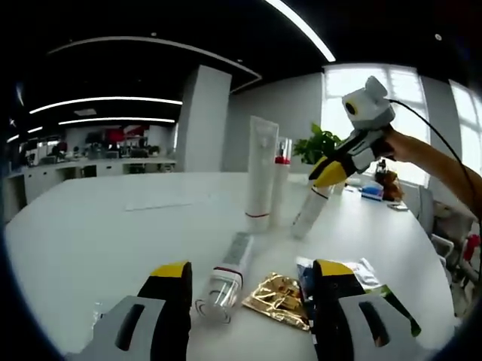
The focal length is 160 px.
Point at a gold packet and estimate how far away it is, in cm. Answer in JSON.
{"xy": [276, 296], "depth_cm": 12.3}
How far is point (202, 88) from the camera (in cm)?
238.9
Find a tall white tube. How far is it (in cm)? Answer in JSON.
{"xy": [263, 134], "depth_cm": 22.7}
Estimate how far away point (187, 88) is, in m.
2.54
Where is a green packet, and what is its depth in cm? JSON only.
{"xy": [364, 272], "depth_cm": 14.5}
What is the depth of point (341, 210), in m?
0.45
